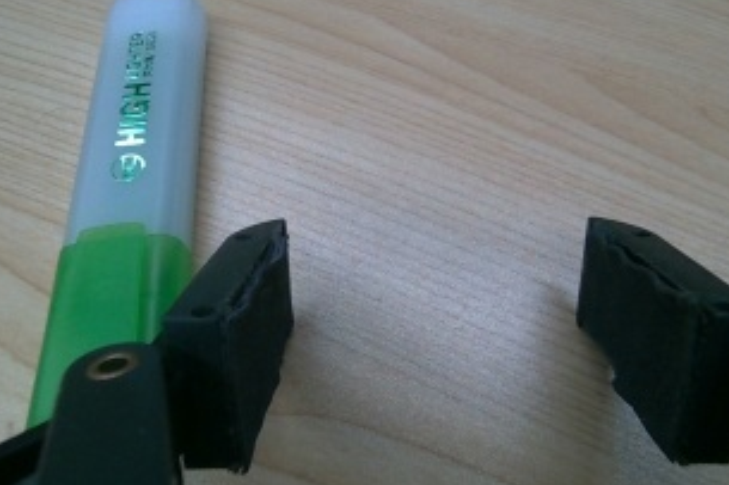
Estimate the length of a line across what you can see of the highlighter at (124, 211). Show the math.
Real size ~ 2.5 cm
Opposite edges: (72, 201), (192, 225)
Apparent size = sqrt((192 - 72)**2 + (225 - 201)**2) = 122 px
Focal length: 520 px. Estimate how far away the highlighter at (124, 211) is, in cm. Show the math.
Depth = focal length * real size / apparent size = 520 * 2.5 / 122 = 10.7 cm
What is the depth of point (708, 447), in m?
0.07
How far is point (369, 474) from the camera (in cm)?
9.3
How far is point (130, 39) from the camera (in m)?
0.13
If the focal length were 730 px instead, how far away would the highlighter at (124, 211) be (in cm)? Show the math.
Depth = focal length * real size / apparent size = 730 * 2.5 / 122 = 15.0 cm
